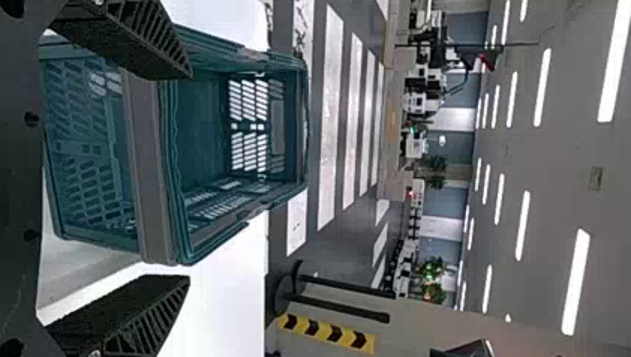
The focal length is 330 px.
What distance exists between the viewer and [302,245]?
305.3 cm

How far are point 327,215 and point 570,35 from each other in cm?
423.9

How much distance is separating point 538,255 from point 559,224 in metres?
0.876

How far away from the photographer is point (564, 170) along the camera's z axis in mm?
4191

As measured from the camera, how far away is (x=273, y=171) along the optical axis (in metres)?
0.568

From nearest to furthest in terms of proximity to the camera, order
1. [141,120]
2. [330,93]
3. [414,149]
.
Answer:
1. [141,120]
2. [330,93]
3. [414,149]

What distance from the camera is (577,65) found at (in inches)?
162.04

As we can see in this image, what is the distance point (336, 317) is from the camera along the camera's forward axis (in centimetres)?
268.0

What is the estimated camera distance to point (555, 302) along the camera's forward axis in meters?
4.030

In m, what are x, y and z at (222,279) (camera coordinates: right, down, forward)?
(-0.176, 0.192, 0.614)

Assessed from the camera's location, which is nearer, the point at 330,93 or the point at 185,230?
the point at 185,230

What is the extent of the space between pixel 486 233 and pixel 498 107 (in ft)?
11.690

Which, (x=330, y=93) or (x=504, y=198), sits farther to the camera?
(x=504, y=198)

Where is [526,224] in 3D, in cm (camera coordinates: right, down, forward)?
(360.2, 78.3, 551.1)

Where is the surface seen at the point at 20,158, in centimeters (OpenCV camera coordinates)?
(-11.4, -0.8, 12.4)

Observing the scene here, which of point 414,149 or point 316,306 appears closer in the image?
point 316,306

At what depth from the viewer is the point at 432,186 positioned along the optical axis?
1304.2cm

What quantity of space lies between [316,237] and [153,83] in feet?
10.690

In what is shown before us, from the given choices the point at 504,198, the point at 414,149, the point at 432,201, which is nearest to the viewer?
the point at 504,198

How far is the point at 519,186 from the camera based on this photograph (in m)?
6.242

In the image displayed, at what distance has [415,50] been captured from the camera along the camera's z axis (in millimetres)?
6248

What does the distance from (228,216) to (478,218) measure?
11395 mm
